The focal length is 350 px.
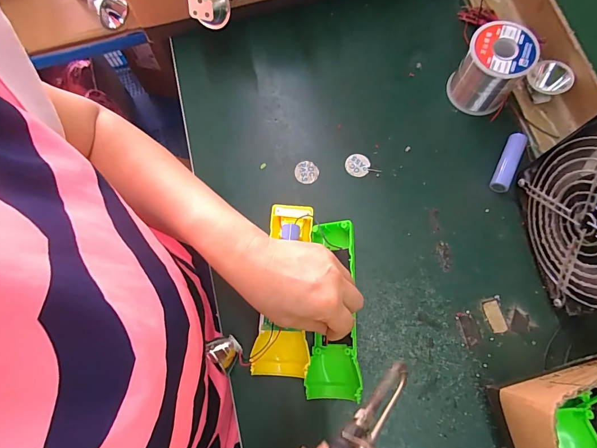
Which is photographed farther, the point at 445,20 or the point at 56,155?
the point at 445,20

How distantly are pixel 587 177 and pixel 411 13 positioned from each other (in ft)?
0.977

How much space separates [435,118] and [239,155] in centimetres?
22.8

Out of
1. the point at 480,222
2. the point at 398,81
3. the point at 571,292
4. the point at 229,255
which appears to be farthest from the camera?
the point at 398,81

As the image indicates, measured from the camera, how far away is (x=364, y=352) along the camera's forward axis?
32.5cm

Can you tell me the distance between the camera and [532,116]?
1.276 ft

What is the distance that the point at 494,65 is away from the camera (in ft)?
1.116

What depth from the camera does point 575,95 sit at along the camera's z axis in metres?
0.369

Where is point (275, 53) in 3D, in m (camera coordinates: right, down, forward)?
(-0.028, -0.211, 0.436)

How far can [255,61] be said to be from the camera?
43.2 cm

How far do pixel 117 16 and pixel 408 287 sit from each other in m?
0.457

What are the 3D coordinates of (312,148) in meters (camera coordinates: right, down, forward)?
(0.017, -0.085, 0.394)

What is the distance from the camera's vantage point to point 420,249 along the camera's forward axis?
13.88 inches

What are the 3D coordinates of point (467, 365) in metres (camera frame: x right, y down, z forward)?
(0.159, 0.133, 0.316)

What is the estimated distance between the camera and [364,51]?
43.3 cm

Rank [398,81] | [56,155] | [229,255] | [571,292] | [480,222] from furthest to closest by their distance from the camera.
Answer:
[398,81], [480,222], [571,292], [229,255], [56,155]

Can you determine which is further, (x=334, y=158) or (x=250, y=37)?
(x=250, y=37)

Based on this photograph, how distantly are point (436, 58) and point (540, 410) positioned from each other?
381mm

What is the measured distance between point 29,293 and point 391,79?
40.4 centimetres

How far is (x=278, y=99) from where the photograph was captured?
0.416m

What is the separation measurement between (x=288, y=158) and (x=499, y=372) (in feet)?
0.987

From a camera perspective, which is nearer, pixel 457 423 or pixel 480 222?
pixel 457 423

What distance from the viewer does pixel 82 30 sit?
71.2 cm
